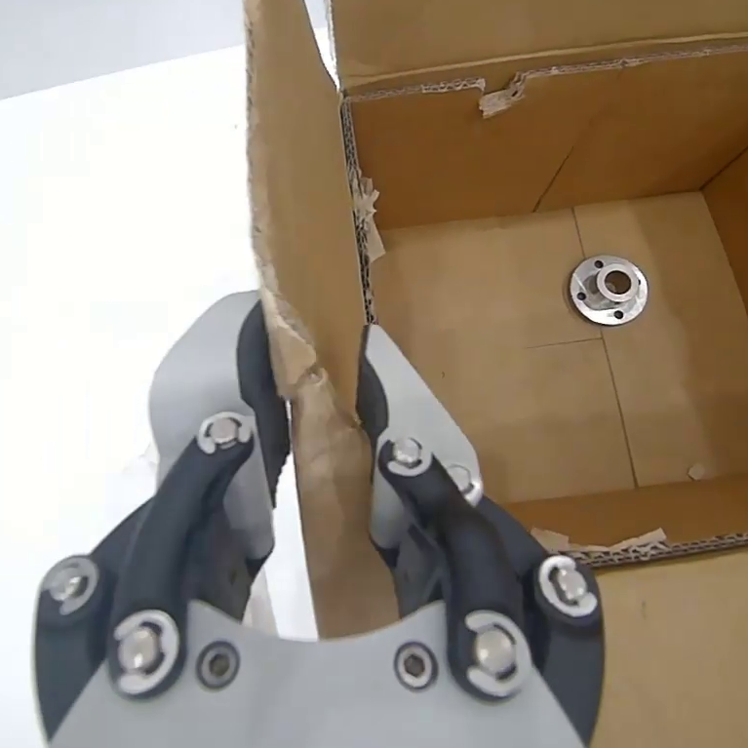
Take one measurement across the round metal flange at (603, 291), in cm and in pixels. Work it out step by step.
True span: about 5.8 cm
Endpoints: (568, 291), (649, 291)
Apparent span = 649 - 568 = 81 px
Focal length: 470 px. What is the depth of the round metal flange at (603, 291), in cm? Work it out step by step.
Distance = focal length * true span / apparent span = 470 * 5.8 / 81 = 33.7 cm
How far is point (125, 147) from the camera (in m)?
0.422
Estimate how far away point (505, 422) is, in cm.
32.6
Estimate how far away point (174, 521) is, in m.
0.071
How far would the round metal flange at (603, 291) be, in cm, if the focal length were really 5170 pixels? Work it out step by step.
Distance = focal length * true span / apparent span = 5170 * 5.8 / 81 = 370.2 cm
